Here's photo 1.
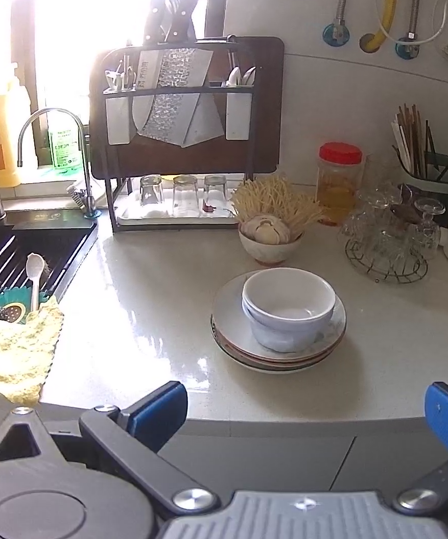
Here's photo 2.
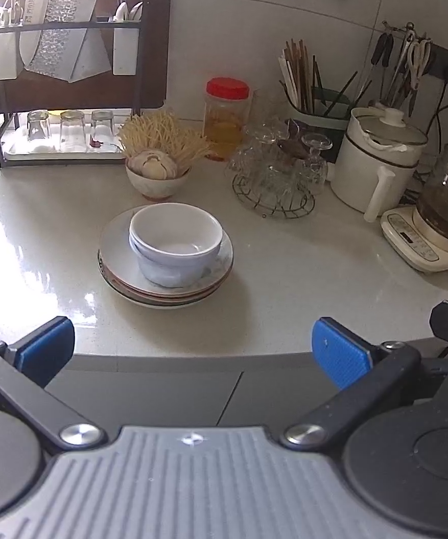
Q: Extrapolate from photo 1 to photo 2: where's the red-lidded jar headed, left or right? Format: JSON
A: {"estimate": "left"}
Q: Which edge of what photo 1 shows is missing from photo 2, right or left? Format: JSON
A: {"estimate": "left"}
